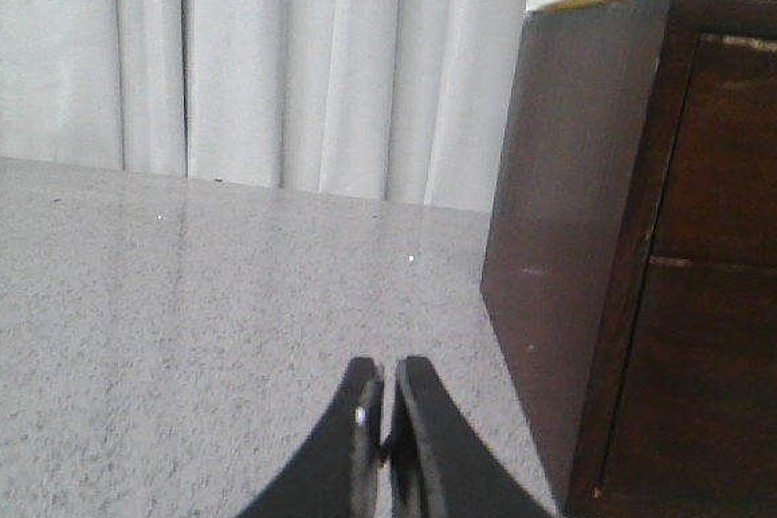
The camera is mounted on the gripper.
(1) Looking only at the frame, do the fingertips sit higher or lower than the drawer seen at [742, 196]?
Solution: lower
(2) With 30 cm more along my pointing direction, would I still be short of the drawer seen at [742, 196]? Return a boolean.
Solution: false
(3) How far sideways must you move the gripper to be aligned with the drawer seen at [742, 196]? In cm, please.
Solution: right by 12.9 cm
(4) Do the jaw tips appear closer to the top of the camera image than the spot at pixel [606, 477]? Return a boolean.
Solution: true
